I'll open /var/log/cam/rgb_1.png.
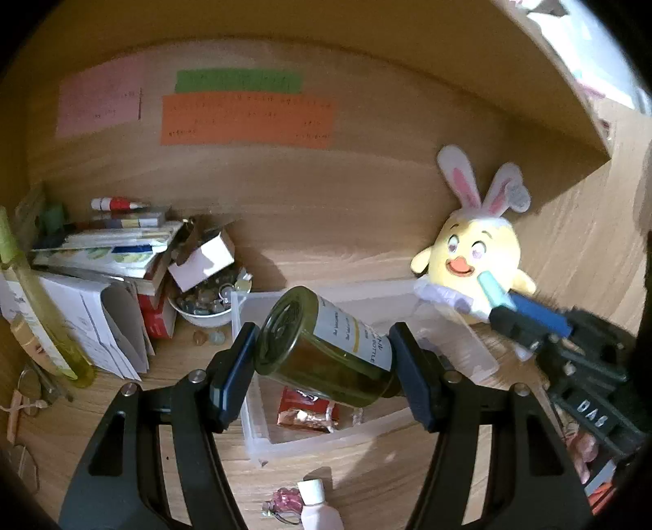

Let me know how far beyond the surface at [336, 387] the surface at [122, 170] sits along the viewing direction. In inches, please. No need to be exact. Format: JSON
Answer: {"estimate_in": 5}
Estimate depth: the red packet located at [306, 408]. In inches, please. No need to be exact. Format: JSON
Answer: {"estimate_in": 8}
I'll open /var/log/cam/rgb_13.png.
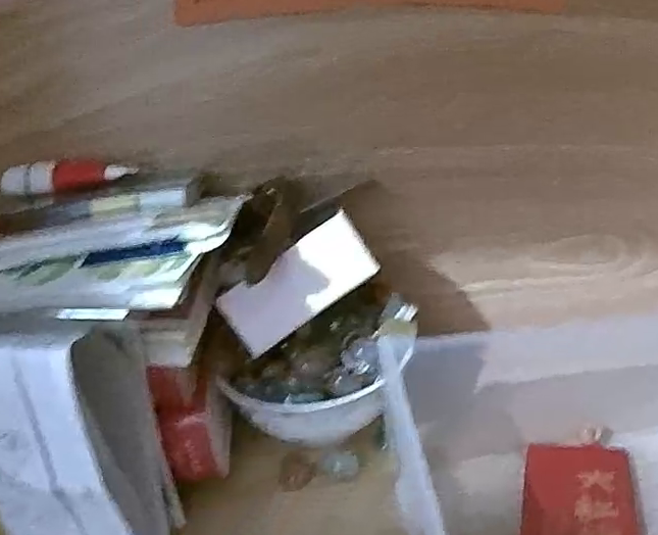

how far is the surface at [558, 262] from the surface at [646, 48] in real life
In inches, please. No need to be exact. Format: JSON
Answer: {"estimate_in": 6}
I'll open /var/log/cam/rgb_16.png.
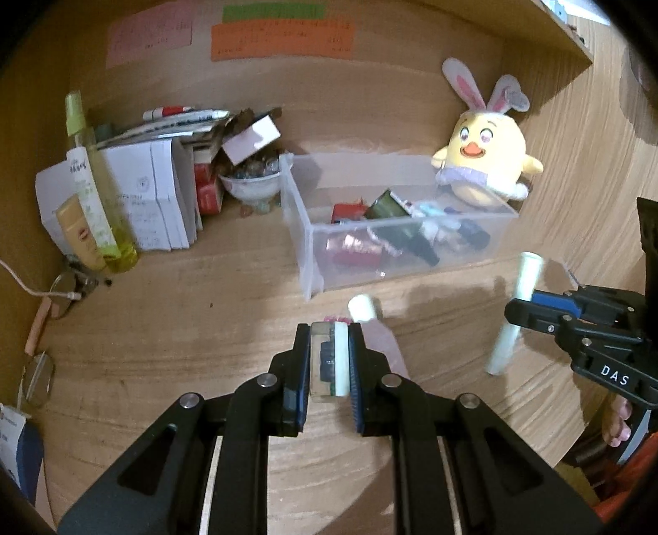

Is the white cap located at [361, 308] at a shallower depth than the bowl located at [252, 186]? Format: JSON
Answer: {"estimate": true}
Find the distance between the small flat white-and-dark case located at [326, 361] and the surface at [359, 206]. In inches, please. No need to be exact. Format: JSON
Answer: {"estimate_in": 11}
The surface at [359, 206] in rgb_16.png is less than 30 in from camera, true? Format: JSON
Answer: {"estimate": true}
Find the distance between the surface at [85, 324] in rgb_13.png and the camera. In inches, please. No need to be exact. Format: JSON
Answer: {"estimate_in": 9}
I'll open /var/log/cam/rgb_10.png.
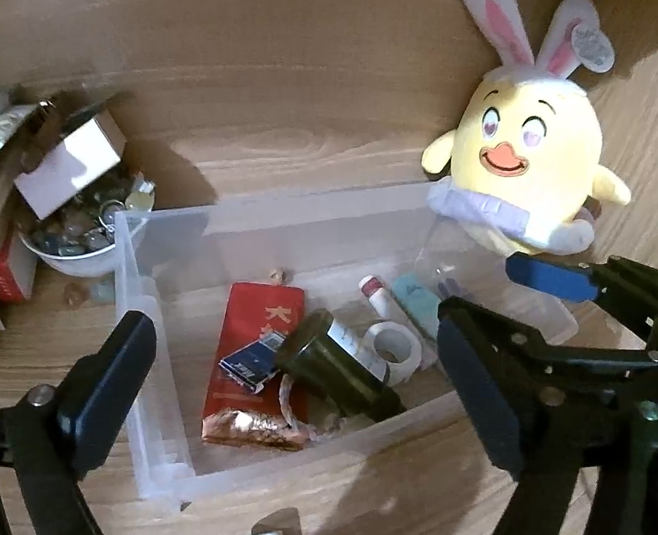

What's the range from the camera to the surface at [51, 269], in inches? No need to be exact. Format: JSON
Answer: {"estimate_in": 10}
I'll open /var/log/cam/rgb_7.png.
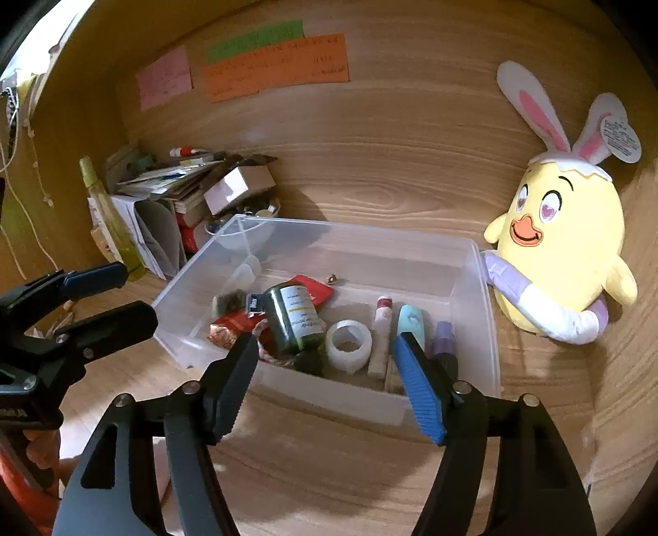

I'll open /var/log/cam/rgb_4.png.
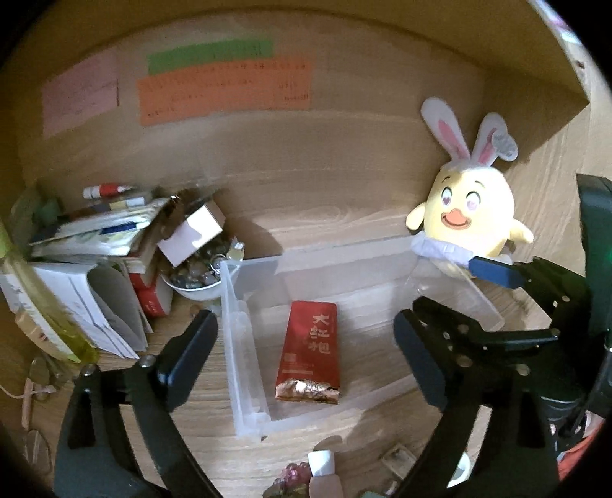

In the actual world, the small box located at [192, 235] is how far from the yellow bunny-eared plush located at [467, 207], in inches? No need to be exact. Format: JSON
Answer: {"estimate_in": 13}
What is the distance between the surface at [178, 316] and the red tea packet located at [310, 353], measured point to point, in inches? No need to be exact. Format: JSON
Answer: {"estimate_in": 7}
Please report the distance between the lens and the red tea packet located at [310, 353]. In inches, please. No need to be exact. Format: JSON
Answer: {"estimate_in": 8}
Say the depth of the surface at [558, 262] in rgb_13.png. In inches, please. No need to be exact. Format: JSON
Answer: {"estimate_in": 15}
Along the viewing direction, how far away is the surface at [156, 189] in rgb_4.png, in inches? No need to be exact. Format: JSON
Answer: {"estimate_in": 10}
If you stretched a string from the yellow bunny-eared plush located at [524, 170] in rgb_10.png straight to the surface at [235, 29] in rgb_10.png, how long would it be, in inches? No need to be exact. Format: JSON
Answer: {"estimate_in": 10}
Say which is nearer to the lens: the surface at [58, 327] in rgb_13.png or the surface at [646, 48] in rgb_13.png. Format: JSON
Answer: {"estimate": "surface at [58, 327] in rgb_13.png"}
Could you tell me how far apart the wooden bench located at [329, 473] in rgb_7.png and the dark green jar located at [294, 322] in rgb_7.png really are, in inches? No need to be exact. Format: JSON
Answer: {"estimate_in": 5}
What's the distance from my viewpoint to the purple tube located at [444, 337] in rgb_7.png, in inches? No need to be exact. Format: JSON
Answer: {"estimate_in": 8}
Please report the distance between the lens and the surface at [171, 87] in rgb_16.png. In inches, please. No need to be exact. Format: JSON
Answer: {"estimate_in": 10}
